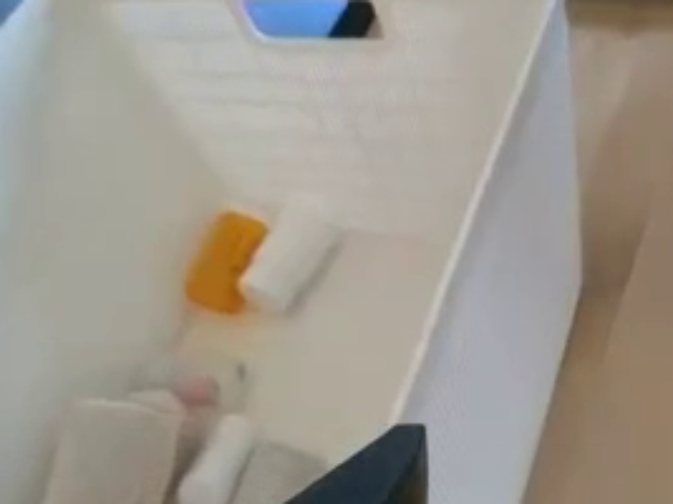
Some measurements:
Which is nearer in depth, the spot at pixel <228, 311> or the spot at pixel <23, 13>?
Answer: the spot at pixel <23, 13>
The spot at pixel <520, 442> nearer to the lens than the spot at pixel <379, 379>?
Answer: yes
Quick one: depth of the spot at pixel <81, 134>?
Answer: 510 millimetres
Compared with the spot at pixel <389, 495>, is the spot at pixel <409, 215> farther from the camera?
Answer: yes
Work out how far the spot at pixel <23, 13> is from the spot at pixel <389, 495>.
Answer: 453 millimetres
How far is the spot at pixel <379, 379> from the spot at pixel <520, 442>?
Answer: 122 millimetres
